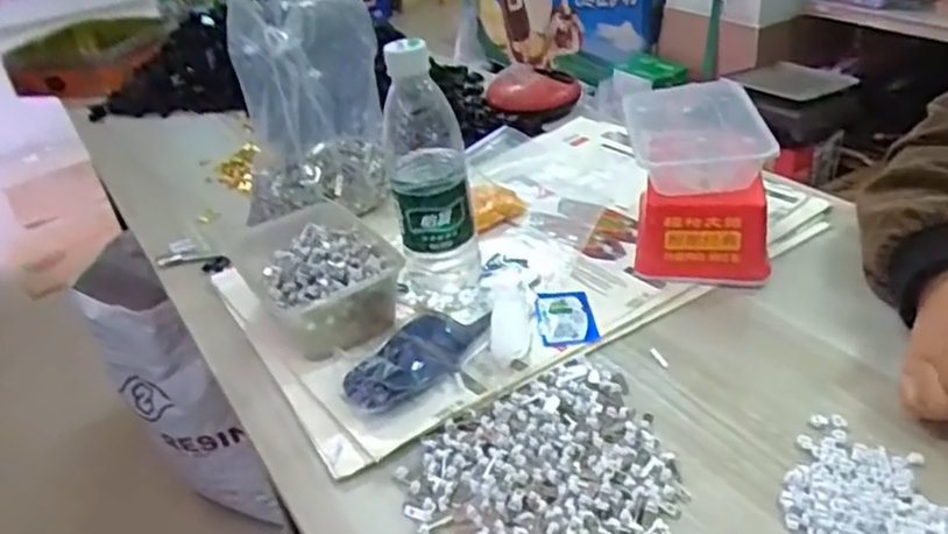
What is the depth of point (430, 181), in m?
0.553
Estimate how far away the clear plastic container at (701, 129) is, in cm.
65.6
